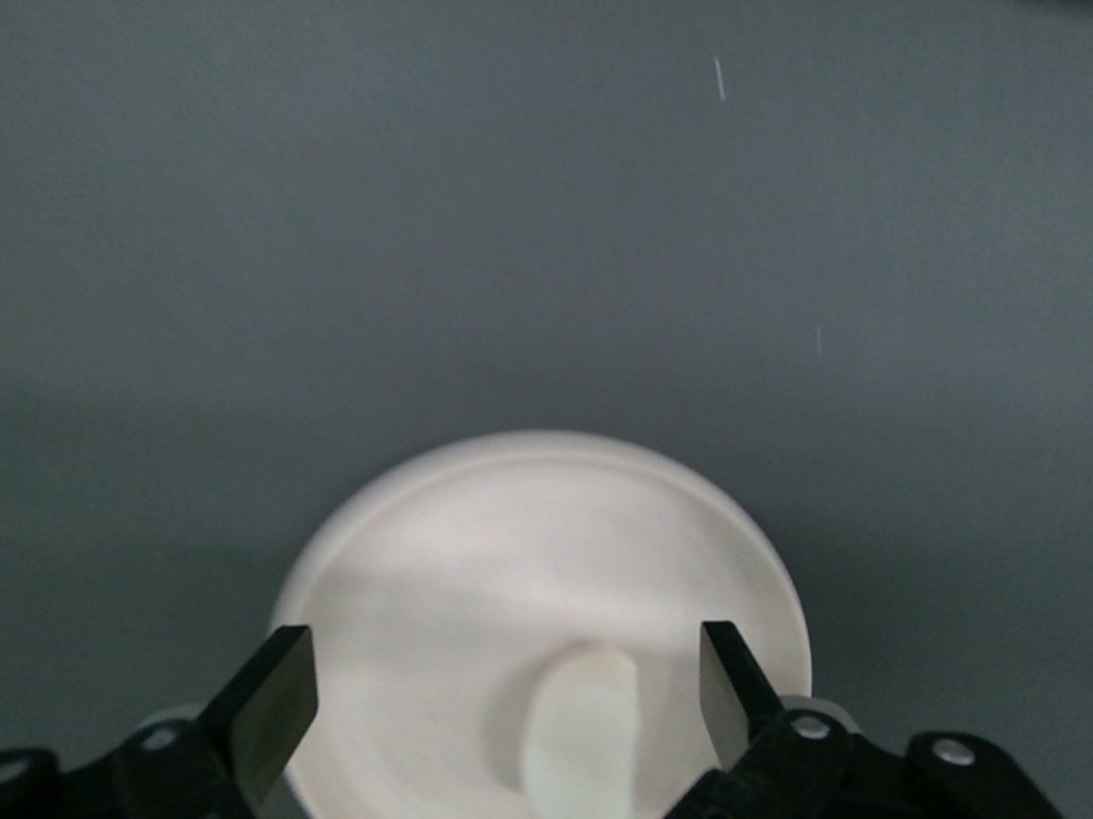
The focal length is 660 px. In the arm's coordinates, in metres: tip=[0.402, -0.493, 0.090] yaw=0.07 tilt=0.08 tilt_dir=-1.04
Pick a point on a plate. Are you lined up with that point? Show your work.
Plate: pixel (446, 546)
Going straight down, the gripper lands at: (516, 540)
Offset right in the image ≈ -0.027 m
Offset up in the image ≈ -0.001 m
Image right, in the arm's axes = (cos(yaw), sin(yaw)) = (cos(0.07), sin(0.07)) = (0.998, 0.070)
Image up, in the arm's axes = (-sin(yaw), cos(yaw)) = (-0.070, 0.998)
Move = offset right × image right + offset up × image up = -0.027 × (0.998, 0.070) + (-0.001) × (-0.070, 0.998) = (-0.027, -0.003) m
Goal = tip + move = (0.402, -0.493) + (-0.027, -0.003) = (0.375, -0.496) m
Distance to move = √((-0.027)² + (-0.003)²) = 0.027 m
Lined up (within 0.02 m)? 0.027 ≥ 0.02, so no
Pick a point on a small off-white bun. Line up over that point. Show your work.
Small off-white bun: pixel (581, 736)
Going straight down, the gripper lands at: (516, 540)
Offset right in the image ≈ 0.024 m
Offset up in the image ≈ -0.086 m
Image right, in the arm's axes = (cos(yaw), sin(yaw)) = (cos(0.07), sin(0.07)) = (0.998, 0.070)
Image up, in the arm's axes = (-sin(yaw), cos(yaw)) = (-0.070, 0.998)
Move = offset right × image right + offset up × image up = 0.024 × (0.998, 0.070) + (-0.086) × (-0.070, 0.998) = (0.030, -0.084) m
Goal = tip + move = (0.402, -0.493) + (0.030, -0.084) = (0.432, -0.577) m
Distance to move = √(0.030² + (-0.084)²) = 0.089 m
Lined up before moving (within 0.02 m)? 0.089 ≥ 0.02, so no
